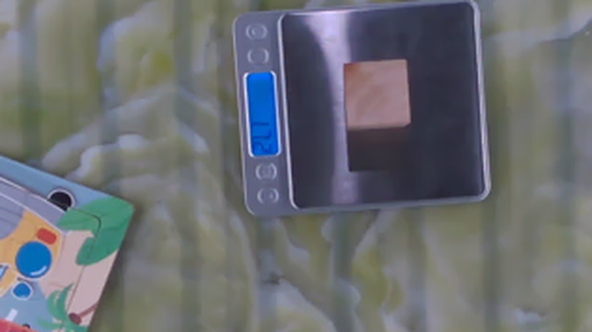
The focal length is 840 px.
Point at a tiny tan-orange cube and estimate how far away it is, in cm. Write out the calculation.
Position in the image: (376, 90)
Edge pixels: (374, 63), (378, 128)
Size in pixels = √((378 - 374)² + (128 - 63)²) = 65 px
Physical size ≈ 3.1 cm
Distance = focal length · physical size / size in pixels = 840 · 3.1 / 65 = 40.1 cm
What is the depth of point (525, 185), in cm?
45.2
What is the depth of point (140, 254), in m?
0.450
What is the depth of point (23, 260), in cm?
44.4
